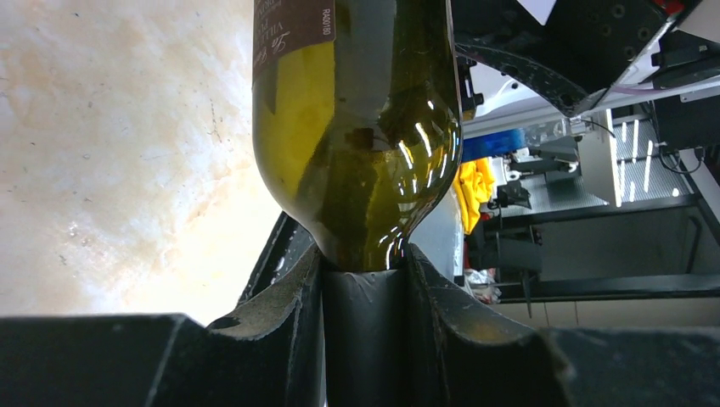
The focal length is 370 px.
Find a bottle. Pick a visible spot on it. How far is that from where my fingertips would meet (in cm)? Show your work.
Where the fingertips would meet: at (366, 251), depth: about 14.9 cm
Bottle: at (356, 101), depth: about 10.2 cm
Ahead = object depth - fingertip depth = 10.2 - 14.9 = -4.7 cm
Right of the fingertips: about -0.3 cm
Down from the fingertips: about -4.8 cm
Straight-line distance = sqrt(ahead^2 + right^2 + down^2) = sqrt((-4.7)^2 + (-0.3)^2 + (-4.8)^2) = 6.7 cm
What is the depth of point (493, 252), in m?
3.643
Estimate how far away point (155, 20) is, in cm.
23.5
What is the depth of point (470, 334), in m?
0.062
